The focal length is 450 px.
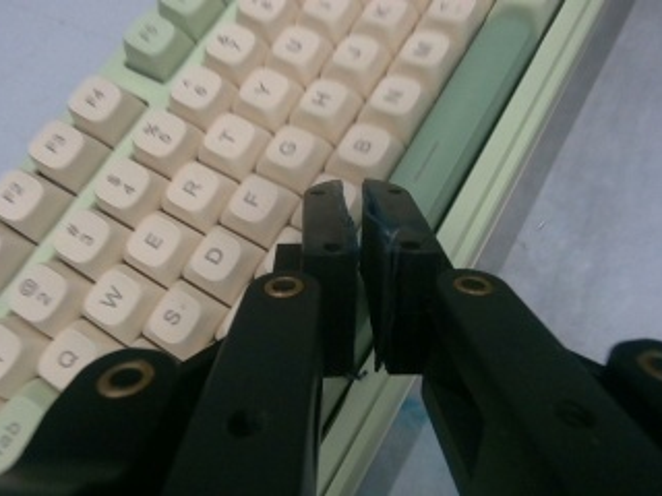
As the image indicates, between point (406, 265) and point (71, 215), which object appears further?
point (71, 215)

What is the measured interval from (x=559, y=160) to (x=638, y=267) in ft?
0.134

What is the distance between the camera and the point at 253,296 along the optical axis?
0.246 feet

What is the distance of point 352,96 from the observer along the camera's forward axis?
135 millimetres

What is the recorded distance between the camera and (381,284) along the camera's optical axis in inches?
3.39

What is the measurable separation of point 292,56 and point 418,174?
0.058 m

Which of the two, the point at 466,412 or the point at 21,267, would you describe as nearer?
the point at 466,412

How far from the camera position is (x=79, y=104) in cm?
14.0

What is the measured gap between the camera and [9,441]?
0.110 m

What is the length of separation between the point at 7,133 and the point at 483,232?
8.12 inches

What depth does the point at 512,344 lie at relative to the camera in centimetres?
6.4

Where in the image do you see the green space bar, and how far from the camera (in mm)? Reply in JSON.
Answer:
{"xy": [468, 94], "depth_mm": 129}

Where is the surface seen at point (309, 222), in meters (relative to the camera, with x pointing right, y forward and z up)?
(-0.004, 0.091, 0.005)

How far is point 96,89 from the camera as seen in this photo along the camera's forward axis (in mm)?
142

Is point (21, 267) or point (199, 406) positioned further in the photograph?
point (21, 267)

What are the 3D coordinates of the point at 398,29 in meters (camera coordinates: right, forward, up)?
(0.021, 0.142, 0.069)

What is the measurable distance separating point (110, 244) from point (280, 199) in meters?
0.050

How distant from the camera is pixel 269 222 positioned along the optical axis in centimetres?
12.4

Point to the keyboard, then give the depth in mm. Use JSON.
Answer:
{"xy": [147, 207], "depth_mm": 131}
